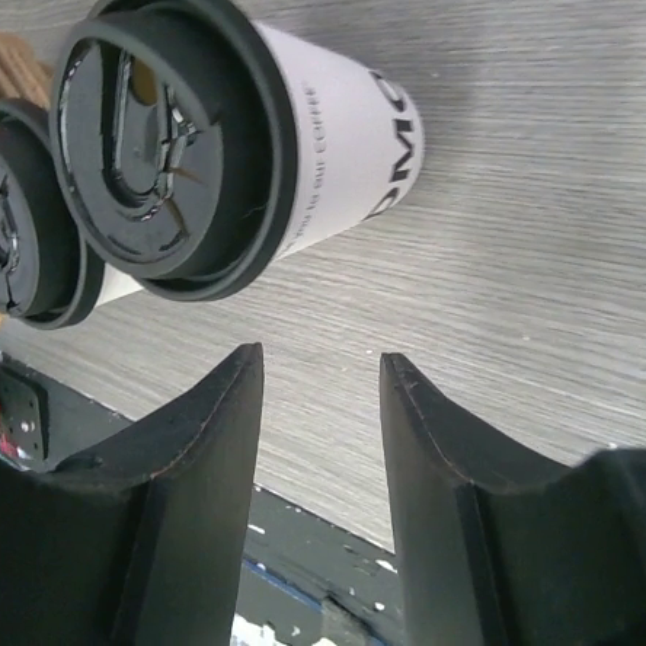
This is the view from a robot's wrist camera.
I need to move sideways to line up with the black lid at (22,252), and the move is 10.7 centimetres left.
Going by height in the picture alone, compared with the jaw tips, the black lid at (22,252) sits higher.
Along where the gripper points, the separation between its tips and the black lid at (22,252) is 6.0 centimetres.
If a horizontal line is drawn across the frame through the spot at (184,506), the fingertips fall above it.
